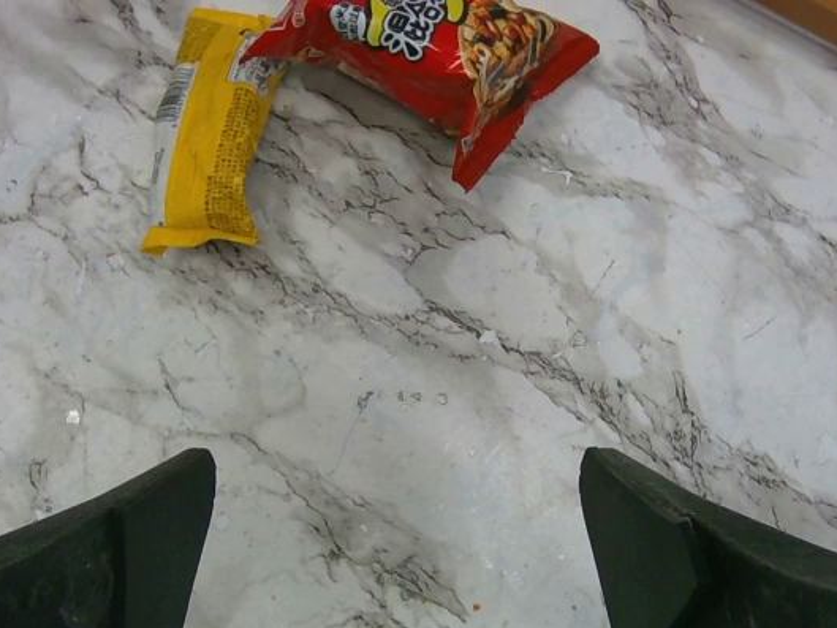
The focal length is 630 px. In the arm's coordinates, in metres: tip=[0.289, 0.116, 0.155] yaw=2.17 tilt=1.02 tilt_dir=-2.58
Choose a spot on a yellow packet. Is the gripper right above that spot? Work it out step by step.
Yellow packet: at (217, 102)
Spot straight below the gripper: (384, 463)
Error right in the picture ≈ -0.074 m
Error up in the picture ≈ 0.154 m
Picture right, in the arm's axes = (cos(yaw), sin(yaw)) = (cos(2.17), sin(2.17)) = (-0.564, 0.826)
Picture up, in the arm's axes = (-sin(yaw), cos(yaw)) = (-0.826, -0.564)
Move = error right × picture right + error up × picture up = -0.074 × (-0.564, 0.826) + 0.154 × (-0.826, -0.564) = (-0.085, -0.148) m
New position = tip + move = (0.289, 0.116) + (-0.085, -0.148) = (0.204, -0.032) m
Distance to move = √((-0.085)² + (-0.148)²) = 0.171 m
Lined up (within 0.02 m)? 0.171 ≥ 0.02, so no
